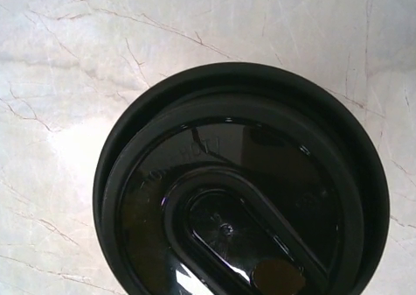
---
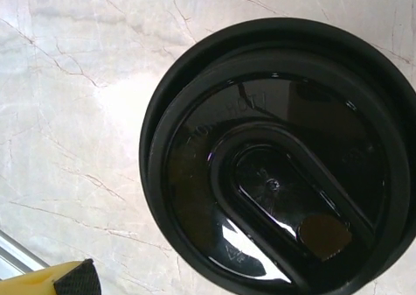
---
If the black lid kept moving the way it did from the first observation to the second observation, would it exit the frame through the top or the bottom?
The top.
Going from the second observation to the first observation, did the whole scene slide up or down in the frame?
Down.
